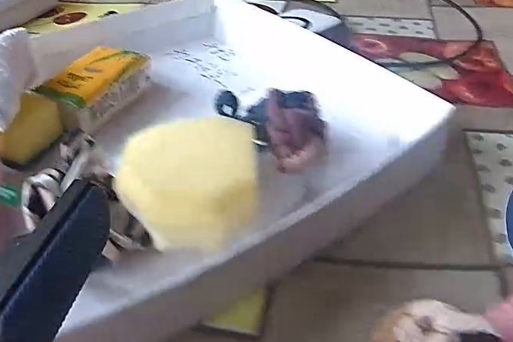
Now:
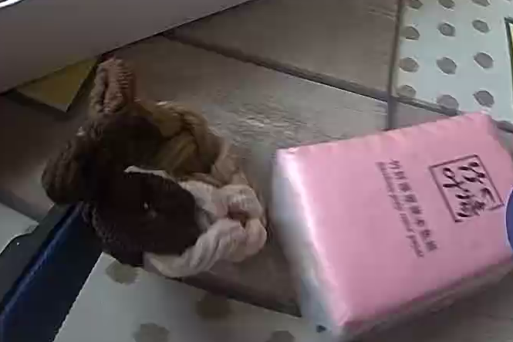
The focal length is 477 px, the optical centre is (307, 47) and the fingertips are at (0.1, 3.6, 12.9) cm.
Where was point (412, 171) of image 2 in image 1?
out of view
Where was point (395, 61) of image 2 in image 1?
[490, 238]
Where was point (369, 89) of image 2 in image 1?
[481, 265]
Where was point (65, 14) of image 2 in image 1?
[249, 264]
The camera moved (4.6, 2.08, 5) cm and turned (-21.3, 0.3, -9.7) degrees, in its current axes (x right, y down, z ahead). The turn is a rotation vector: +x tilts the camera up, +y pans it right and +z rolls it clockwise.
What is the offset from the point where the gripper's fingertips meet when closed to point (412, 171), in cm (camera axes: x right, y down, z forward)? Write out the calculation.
Match in image 1: out of view, so can't triangulate
Estimated depth ≈ 11.9 cm
Right of the camera = (x − centre x) × depth / focal length = (412 − 307) × 11.9 / 477 = 2.6 cm
Down from the camera = (y − centre y) × depth / focal length = (171 − 47) × 11.9 / 477 = 3.1 cm
Offset = (right, down, depth) − fingertips = (2.6, 3.1, 11.9) − (0.1, 3.6, 12.9) = (2.5, -0.5, -1.0) cm
Would the fingertips close on that exact spot? maybe
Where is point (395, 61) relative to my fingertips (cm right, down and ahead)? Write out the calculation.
Match in image 1: (490, 238)
Lens distortion: too large to triangulate
Estimated depth ≈ 18.8 cm
Right of the camera = (x − centre x) × depth / focal length = (395 − 307) × 18.8 / 477 = 3.5 cm
Down from the camera = (y − centre y) × depth / focal length = (61 − 47) × 18.8 / 477 = 0.6 cm
Offset = (right, down, depth) − fingertips = (3.5, 0.6, 18.8) − (0.1, 3.6, 12.9) = (3.4, -3.0, 5.9) cm
Would the fingertips close on that exact spot? no
